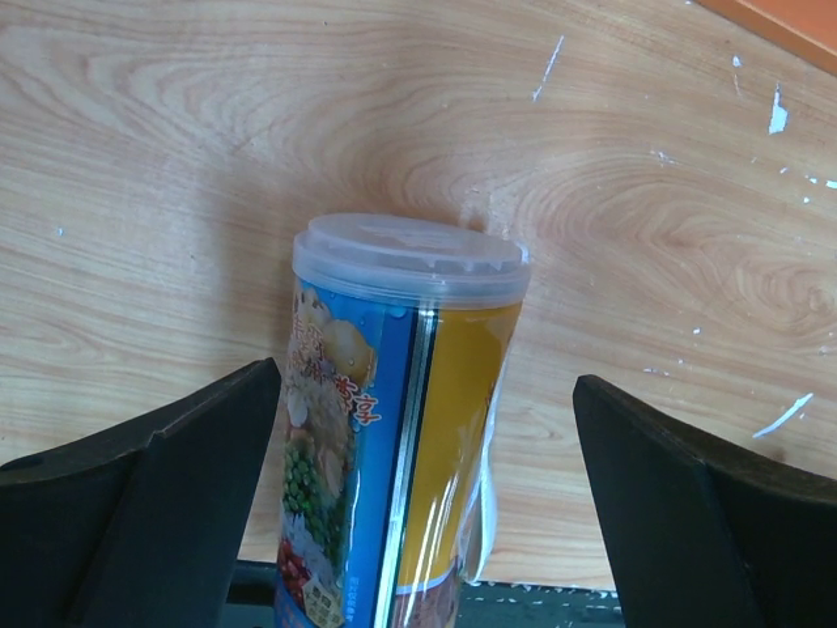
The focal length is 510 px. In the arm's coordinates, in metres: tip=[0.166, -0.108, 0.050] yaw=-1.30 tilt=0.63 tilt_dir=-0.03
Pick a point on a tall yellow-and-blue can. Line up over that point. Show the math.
Tall yellow-and-blue can: pixel (394, 433)
Spot straight below the gripper: (423, 382)
Error right in the image: about -0.012 m
Error up in the image: about -0.004 m
Image right, in the arm's axes = (cos(yaw), sin(yaw)) = (cos(-1.30), sin(-1.30)) = (0.267, -0.964)
Image up, in the arm's axes = (-sin(yaw), cos(yaw)) = (0.964, 0.267)
Move = error right * image right + error up * image up = -0.012 * (0.267, -0.964) + (-0.004) * (0.964, 0.267) = (-0.007, 0.011) m
Target = tip + move = (0.166, -0.108) + (-0.007, 0.011) = (0.159, -0.097) m
Distance to move = sqrt((-0.007)^2 + 0.011^2) = 0.013 m
Lined up already (within 0.02 m)? 0.013 < 0.02, so yes
